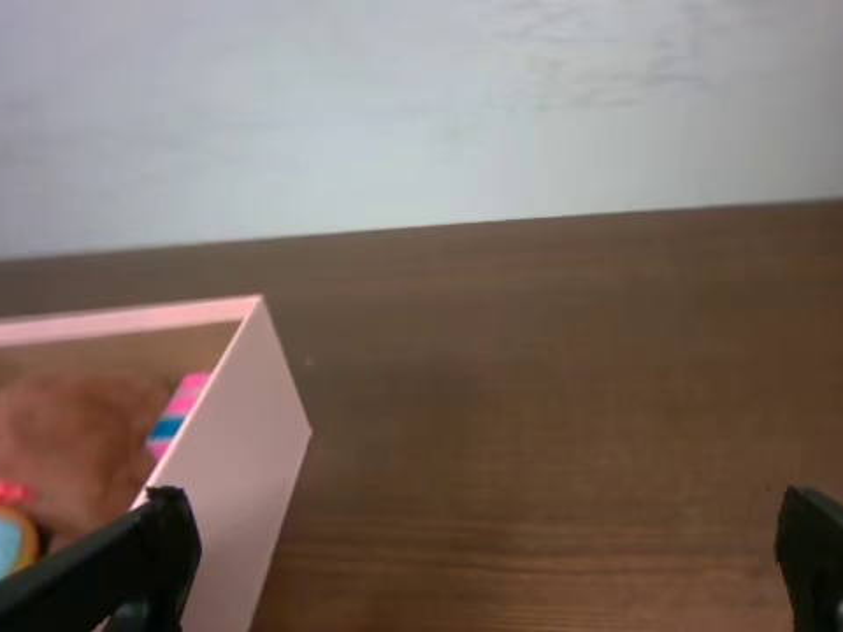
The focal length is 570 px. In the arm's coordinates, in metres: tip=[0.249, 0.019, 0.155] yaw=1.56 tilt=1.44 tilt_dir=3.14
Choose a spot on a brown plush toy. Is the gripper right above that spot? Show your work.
Brown plush toy: at (62, 427)
Where the gripper would land: below the picture
Offset right in the picture ≈ -0.223 m
Offset up in the picture ≈ 0.153 m
Picture right, in the arm's axes = (cos(yaw), sin(yaw)) = (cos(1.56), sin(1.56)) = (0.011, 1.000)
Picture up, in the arm's axes = (-sin(yaw), cos(yaw)) = (-1.000, 0.011)
Move = offset right × picture right + offset up × picture up = -0.223 × (0.011, 1.000) + 0.153 × (-1.000, 0.011) = (-0.155, -0.221) m
Goal = tip + move = (0.249, 0.019) + (-0.155, -0.221) = (0.094, -0.202) m
Length of the move = √((-0.155)² + (-0.221)²) = 0.270 m
Lined up (within 0.02 m)? 0.270 ≥ 0.02, so no
